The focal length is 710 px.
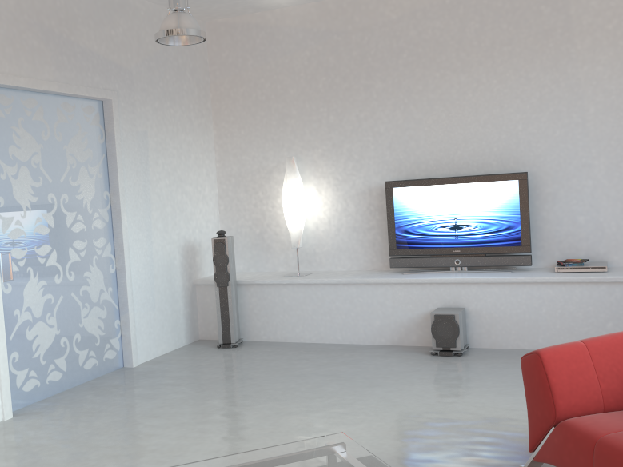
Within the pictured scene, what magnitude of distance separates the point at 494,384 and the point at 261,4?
4.50 m

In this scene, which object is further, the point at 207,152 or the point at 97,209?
the point at 207,152

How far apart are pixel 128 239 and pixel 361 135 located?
2594mm

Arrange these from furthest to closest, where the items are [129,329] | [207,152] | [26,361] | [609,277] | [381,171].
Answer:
[207,152] → [381,171] → [129,329] → [609,277] → [26,361]

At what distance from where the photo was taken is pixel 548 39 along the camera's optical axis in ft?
21.6

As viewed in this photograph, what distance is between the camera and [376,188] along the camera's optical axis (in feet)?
24.1

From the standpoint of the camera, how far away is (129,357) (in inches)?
259

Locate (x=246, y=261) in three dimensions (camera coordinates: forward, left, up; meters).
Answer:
(8.02, 0.73, -0.31)

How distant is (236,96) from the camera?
25.9 feet

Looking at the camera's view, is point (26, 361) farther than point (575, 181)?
No

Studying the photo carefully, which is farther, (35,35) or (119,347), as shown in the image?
(119,347)

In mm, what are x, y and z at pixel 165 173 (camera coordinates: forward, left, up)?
(7168, 1477, 605)

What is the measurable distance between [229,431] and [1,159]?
8.84 feet

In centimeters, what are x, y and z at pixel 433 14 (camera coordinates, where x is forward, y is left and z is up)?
(698, -120, 215)

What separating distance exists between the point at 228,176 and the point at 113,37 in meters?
2.12

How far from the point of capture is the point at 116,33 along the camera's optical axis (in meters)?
6.52

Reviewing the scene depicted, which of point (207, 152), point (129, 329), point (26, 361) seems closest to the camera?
point (26, 361)

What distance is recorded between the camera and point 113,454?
14.2 feet

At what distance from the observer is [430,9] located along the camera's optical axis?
699cm

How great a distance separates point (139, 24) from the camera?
22.5ft

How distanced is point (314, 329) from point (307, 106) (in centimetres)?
237

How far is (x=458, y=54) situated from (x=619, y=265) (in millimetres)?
2491

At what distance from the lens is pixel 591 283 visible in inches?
239
